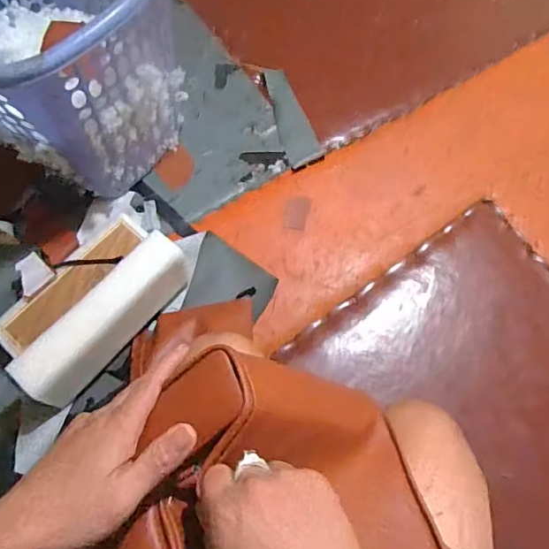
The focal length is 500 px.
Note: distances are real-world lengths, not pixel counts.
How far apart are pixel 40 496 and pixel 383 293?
65.6 cm

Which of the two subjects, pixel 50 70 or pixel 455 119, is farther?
pixel 455 119

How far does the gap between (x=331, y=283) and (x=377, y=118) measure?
1.267 ft

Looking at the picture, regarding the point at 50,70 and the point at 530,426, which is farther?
the point at 530,426

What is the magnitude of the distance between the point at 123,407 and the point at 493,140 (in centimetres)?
90.4

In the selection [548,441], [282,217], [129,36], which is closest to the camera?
[129,36]

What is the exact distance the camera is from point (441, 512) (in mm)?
549

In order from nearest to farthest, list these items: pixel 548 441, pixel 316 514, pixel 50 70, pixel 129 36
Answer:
pixel 316 514, pixel 50 70, pixel 129 36, pixel 548 441

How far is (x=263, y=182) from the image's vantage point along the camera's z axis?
3.188 feet

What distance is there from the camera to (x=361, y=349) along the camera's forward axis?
881 millimetres

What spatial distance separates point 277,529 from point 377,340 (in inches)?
22.65

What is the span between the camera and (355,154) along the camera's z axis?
0.98m

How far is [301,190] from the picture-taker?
0.96 m

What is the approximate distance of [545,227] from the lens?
0.94 m

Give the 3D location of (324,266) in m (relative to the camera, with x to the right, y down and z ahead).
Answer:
(0.090, -0.025, 0.917)

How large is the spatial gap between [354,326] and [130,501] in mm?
577

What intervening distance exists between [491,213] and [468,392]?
33.4 centimetres

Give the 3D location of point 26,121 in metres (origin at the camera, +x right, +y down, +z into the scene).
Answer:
(-0.350, -0.222, 0.680)

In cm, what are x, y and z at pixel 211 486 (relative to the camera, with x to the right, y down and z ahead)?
(-4.2, 13.7, 37.2)

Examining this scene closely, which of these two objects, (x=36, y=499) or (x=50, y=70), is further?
(x=50, y=70)

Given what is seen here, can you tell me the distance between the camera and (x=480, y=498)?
60.2 centimetres

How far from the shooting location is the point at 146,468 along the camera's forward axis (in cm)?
37.6

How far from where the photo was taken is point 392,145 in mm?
983
